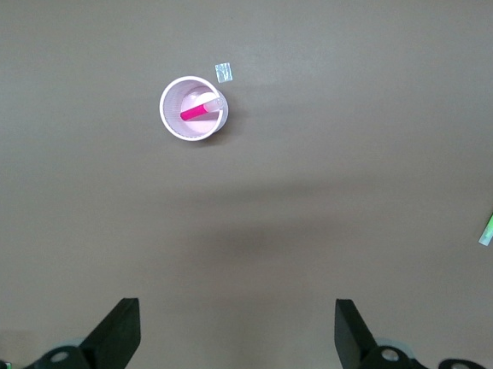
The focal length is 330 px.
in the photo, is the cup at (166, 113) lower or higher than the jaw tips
higher

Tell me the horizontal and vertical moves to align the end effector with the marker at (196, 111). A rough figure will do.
left by 9 cm, up by 14 cm

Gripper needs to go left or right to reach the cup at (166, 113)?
left

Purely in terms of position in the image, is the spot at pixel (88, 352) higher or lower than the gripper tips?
lower

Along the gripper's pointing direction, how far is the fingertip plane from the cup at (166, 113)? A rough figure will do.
33 cm

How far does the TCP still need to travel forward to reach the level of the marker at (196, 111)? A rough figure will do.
36 cm

